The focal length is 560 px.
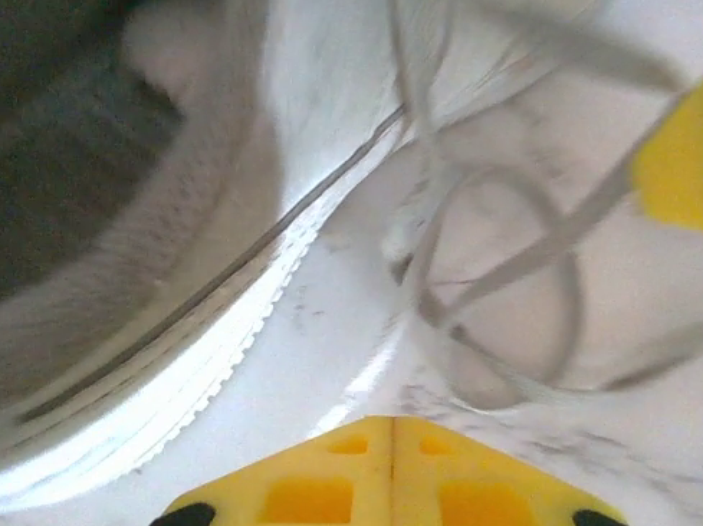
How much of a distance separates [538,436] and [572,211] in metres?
0.07

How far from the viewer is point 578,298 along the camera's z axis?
16.6cm

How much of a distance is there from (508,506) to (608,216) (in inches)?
5.18

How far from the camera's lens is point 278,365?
0.15m

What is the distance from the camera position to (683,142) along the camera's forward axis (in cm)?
11.3

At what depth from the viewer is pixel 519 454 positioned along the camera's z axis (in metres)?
0.15

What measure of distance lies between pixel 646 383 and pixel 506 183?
0.240ft

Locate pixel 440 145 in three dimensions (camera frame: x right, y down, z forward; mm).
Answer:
(28, -37, 176)

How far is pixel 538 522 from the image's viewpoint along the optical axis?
60 mm

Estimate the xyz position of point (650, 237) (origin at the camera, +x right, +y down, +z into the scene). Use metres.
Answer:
(0.096, -0.008, 0.174)

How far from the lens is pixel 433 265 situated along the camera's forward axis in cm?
16.4

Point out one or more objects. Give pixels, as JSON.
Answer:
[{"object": "sneaker", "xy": [147, 262]}]

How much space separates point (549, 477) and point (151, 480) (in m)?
0.11

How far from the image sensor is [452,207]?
0.17 m

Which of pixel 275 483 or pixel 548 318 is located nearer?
pixel 275 483

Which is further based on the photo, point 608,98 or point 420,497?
point 608,98

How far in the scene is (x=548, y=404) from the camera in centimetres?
15.6

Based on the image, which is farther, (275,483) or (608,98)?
(608,98)
